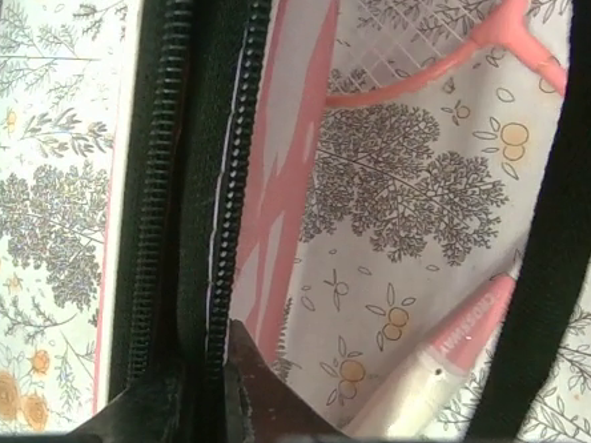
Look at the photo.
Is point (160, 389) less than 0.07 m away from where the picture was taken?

No

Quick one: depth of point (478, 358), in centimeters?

The depth is 26 cm.

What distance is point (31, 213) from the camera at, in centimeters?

Close to 42 cm.

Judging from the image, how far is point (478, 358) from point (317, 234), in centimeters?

It's about 10 cm.

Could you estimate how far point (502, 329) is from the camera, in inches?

Somewhere near 10 in.

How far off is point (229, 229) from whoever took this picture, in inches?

The camera is 4 in from point (229, 229).

